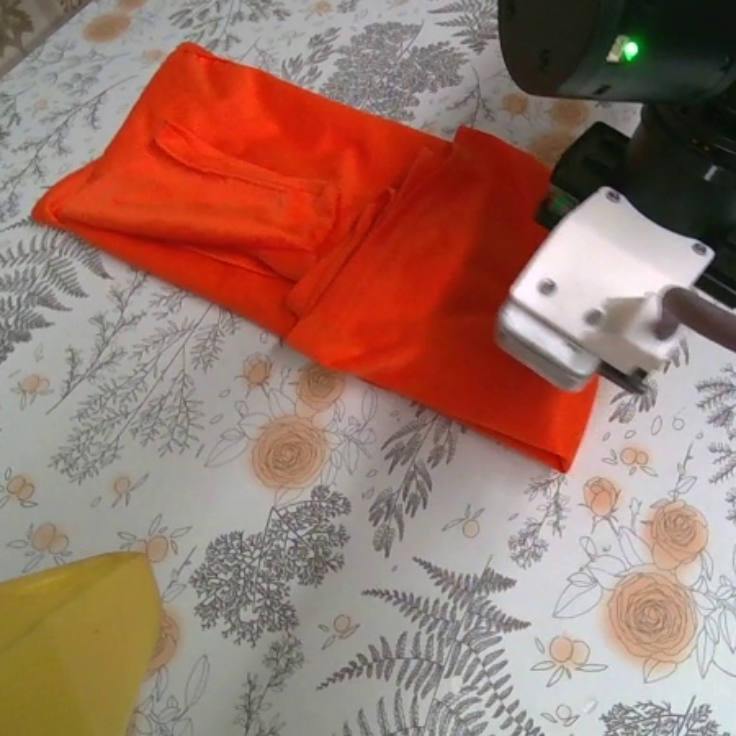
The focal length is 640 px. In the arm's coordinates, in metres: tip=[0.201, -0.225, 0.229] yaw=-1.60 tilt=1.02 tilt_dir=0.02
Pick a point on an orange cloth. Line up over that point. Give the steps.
Orange cloth: at (368, 237)
Spot straight below the gripper: (507, 685)
Gap right in the image: about -0.069 m
Gap up in the image: about 0.227 m
Image right, in the arm's axes = (cos(yaw), sin(yaw)) = (cos(-1.60), sin(-1.60)) = (-0.029, -1.000)
Image up, in the arm's axes = (-sin(yaw), cos(yaw)) = (1.000, -0.029)
Move = gap right * image right + gap up * image up = -0.069 * (-0.029, -1.000) + 0.227 * (1.000, -0.029) = (0.229, 0.062) m
Goal = tip + move = (0.201, -0.225) + (0.229, 0.062) = (0.430, -0.163) m
Length of the move = sqrt(0.229^2 + 0.062^2) = 0.237 m
Lined up before the move (within 0.02 m)? 0.237 >= 0.02, so no
